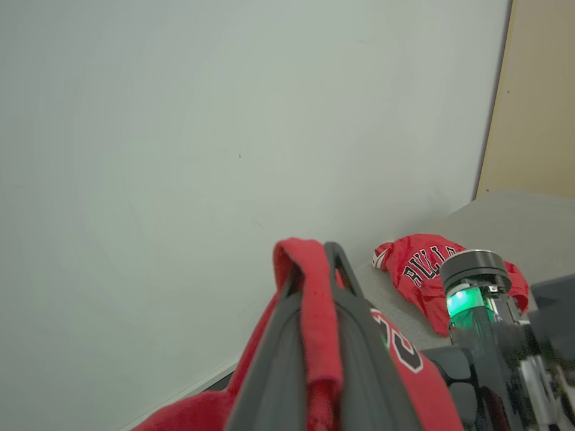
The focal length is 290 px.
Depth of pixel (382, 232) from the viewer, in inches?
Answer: The depth is 44.1 in.
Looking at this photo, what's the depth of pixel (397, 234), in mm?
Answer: 1202 mm, roughly.
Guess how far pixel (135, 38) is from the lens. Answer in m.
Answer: Estimated at 0.495 m.
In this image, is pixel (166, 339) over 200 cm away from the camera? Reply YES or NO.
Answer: NO
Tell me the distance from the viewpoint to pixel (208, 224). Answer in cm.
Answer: Depth: 65.8 cm.
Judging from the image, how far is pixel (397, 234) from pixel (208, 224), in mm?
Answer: About 842 mm apart.
